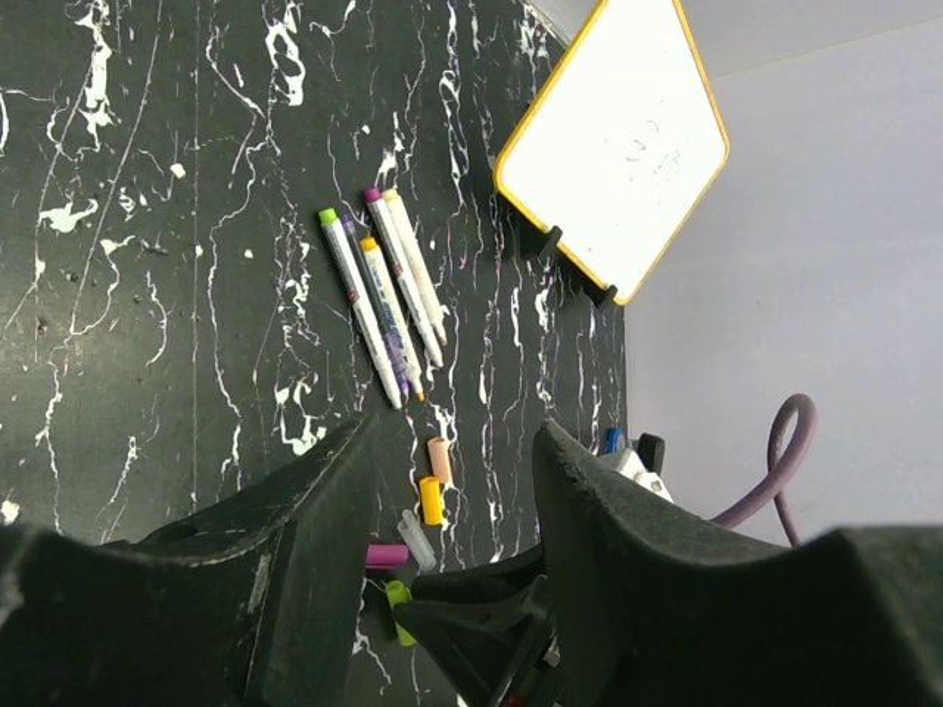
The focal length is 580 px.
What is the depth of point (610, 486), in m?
0.096
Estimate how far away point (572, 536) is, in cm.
9.5
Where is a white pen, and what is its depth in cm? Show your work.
Location: (332, 227)
Edges: (326, 209), (399, 408)
Size in pixels = √((399 - 326)² + (408 - 209)²) = 212 px
True size ≈ 12.9 cm
Depth = focal length · true size / size in pixels = 580 · 12.9 / 212 = 35.3 cm
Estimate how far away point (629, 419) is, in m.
0.752
